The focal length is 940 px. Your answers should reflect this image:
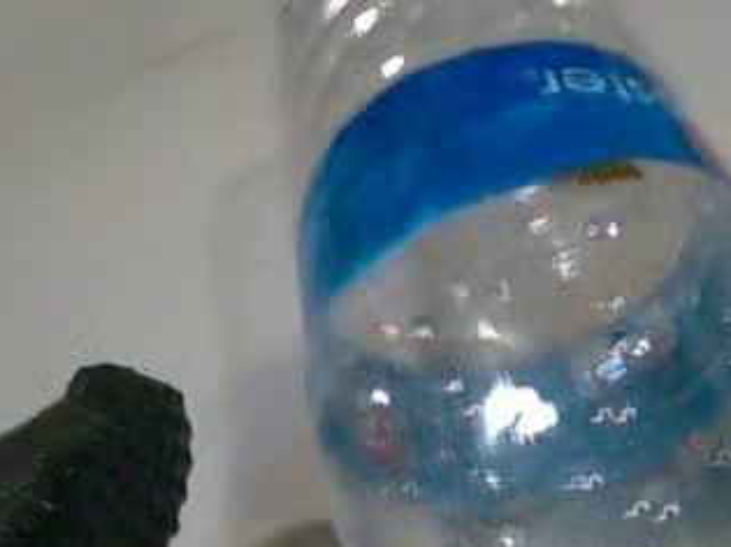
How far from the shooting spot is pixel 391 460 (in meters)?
0.082

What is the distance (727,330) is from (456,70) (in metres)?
0.039

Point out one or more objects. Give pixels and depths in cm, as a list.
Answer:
- blue label (488, 151): 9.1 cm

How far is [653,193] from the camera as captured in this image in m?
0.090

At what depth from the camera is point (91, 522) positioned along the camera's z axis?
0.257 feet

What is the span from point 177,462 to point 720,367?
2.19 inches

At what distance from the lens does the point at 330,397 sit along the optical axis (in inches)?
3.51

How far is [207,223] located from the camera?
0.188 metres

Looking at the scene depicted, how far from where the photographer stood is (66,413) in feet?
0.284

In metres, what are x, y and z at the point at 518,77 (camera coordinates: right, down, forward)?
(0.016, -0.020, 0.097)

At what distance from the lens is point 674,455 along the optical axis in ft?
0.250

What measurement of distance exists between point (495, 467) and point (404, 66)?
5.1cm

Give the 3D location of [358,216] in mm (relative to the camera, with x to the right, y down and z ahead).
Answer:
(-1, -6, 96)

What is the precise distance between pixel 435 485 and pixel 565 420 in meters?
0.012

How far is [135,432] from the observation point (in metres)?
0.089
